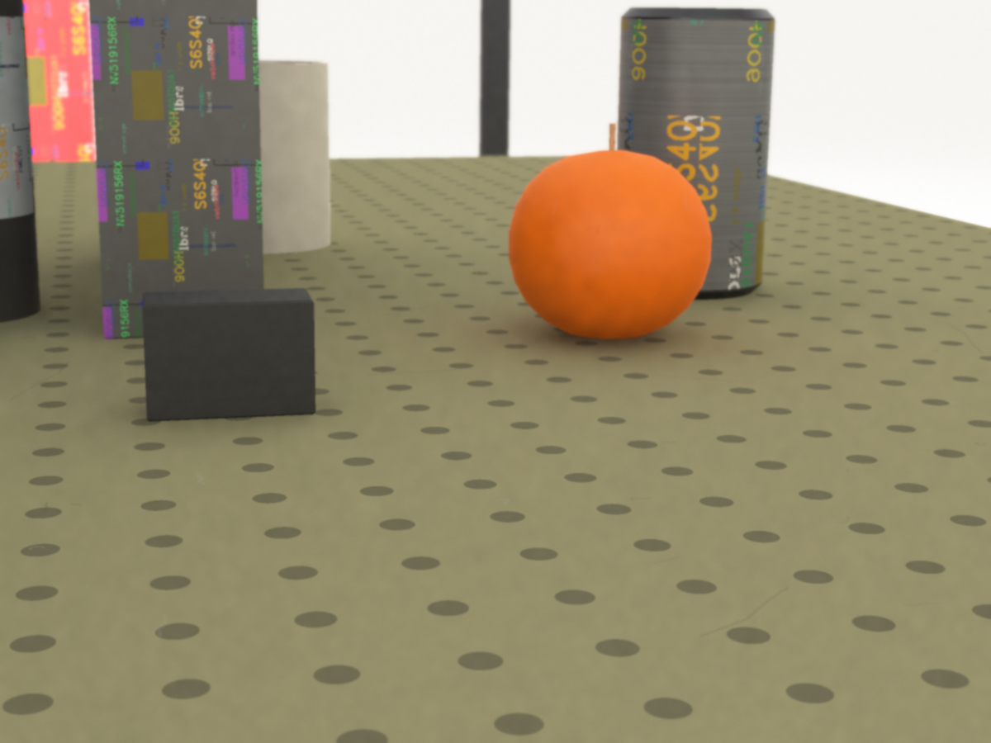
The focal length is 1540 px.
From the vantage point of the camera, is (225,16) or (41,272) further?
(41,272)

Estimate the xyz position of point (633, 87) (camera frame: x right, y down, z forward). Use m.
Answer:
(0.058, -0.120, 0.651)

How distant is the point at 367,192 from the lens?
41.05 inches

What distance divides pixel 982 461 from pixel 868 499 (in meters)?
0.053

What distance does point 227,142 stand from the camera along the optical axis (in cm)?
55.9

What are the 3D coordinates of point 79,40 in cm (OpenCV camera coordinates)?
(-81.0, -64.5, 299.7)

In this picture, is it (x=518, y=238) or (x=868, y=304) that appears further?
(x=868, y=304)

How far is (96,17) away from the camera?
539 millimetres

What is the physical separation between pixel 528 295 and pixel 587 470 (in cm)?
16.4

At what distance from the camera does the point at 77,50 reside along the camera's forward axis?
9.841 ft

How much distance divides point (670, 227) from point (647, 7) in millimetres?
142

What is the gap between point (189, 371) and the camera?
1.478ft

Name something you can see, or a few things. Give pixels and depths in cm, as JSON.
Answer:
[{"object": "can", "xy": [705, 121], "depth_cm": 63.8}]

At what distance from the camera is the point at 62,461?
412 mm

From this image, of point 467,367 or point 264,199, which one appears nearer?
point 467,367

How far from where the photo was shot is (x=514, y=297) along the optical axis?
65.9 centimetres

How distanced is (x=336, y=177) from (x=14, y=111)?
56.1 centimetres

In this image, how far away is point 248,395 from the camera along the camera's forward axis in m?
0.456
